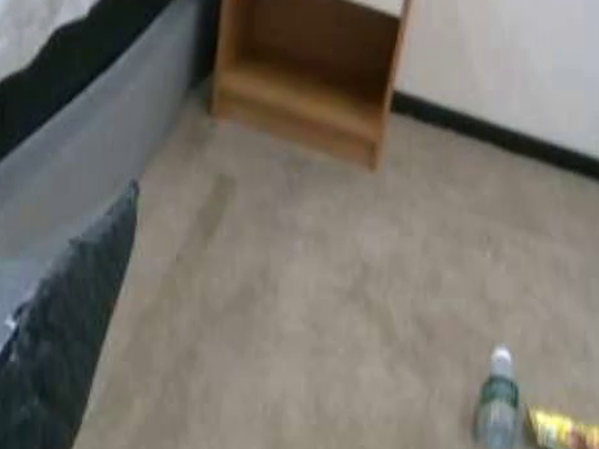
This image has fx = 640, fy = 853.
- Taking 0.9 meters as the threshold, is the surface at x=564, y=41 beyond it from the camera?
- yes
- Which is more close to camera, the surface at x=461, y=174 or the surface at x=270, y=302?
- The surface at x=270, y=302 is nearer the lens.
- Which of these is closer to the viewer: the surface at x=542, y=101 or the surface at x=547, y=278?
- the surface at x=547, y=278
- How much is the distance from the surface at x=200, y=22 to the surface at x=547, y=278?
- roughly 0.87 meters
